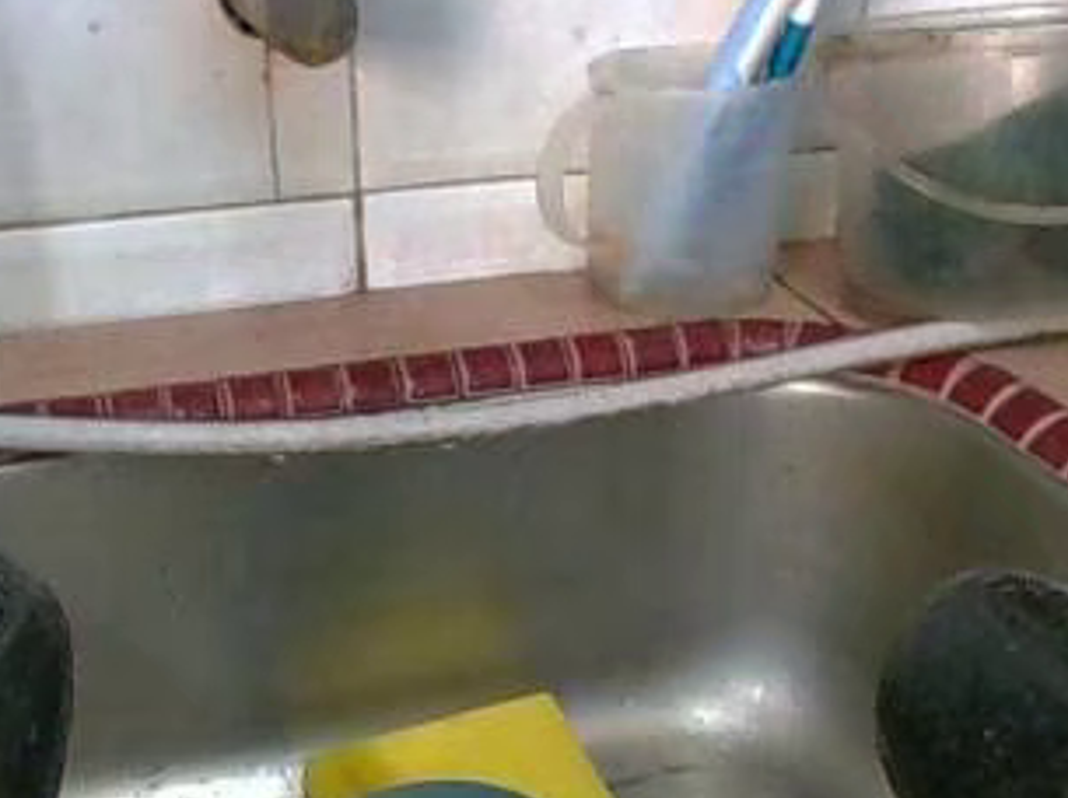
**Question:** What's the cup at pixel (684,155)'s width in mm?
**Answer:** 87 millimeters

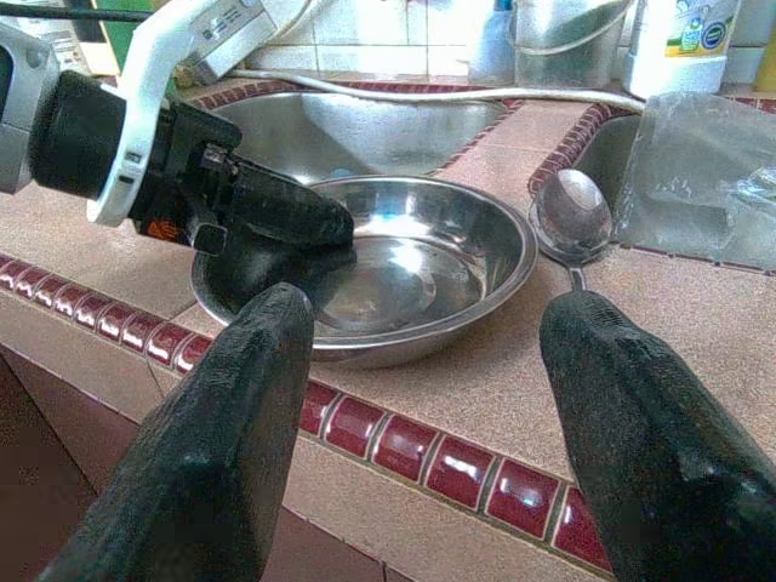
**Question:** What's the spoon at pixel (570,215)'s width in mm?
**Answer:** 41 millimeters

